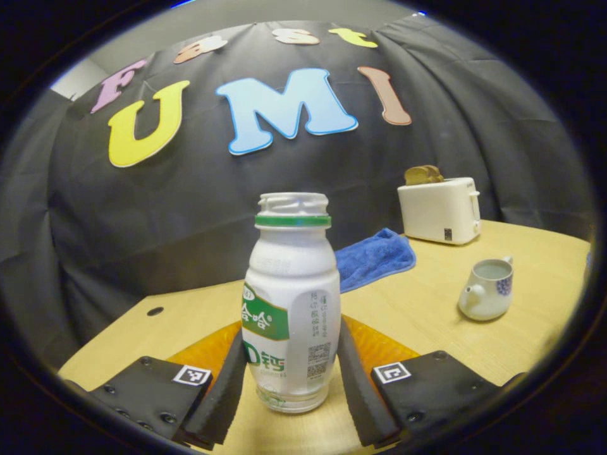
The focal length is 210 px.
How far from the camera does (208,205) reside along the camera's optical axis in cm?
45.8

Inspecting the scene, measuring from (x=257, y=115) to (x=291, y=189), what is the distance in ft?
0.819

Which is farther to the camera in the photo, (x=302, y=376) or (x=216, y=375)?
(x=302, y=376)

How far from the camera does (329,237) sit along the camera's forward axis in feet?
1.769

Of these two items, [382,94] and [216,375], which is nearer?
[216,375]

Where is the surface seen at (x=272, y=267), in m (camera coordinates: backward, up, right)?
(-0.089, -0.021, -0.014)

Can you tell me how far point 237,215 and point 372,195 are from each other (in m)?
0.377

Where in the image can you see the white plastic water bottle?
(291, 297)

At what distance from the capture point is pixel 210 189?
453mm

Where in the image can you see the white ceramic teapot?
(487,289)

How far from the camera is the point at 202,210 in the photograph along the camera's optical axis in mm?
457

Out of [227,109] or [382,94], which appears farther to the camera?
[382,94]

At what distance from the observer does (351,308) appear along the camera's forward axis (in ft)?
0.959

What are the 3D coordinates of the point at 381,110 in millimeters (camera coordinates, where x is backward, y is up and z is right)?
(-516, 432, 266)

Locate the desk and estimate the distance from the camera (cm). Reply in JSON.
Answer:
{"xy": [439, 315], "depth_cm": 20.8}

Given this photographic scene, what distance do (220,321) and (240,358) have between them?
275 mm

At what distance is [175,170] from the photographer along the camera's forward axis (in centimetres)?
42.5

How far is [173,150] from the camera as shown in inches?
16.30

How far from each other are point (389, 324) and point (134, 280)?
2.252ft

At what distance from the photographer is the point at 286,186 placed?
0.488m
